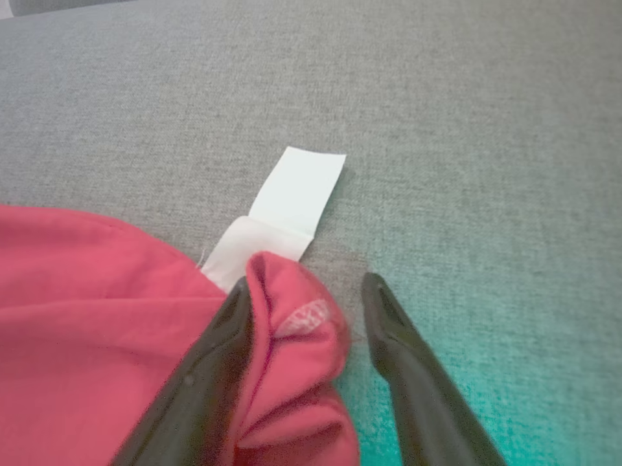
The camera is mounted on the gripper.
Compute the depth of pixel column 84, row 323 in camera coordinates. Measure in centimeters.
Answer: Around 9.4 cm.
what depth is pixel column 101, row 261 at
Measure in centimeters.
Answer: 10.9 cm from the camera.
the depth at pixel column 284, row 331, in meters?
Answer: It's 0.084 m away.
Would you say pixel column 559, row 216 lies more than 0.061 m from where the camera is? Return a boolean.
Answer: True
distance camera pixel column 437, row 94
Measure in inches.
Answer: Estimated at 5.4 in.
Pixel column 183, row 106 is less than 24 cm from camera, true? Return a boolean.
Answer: True
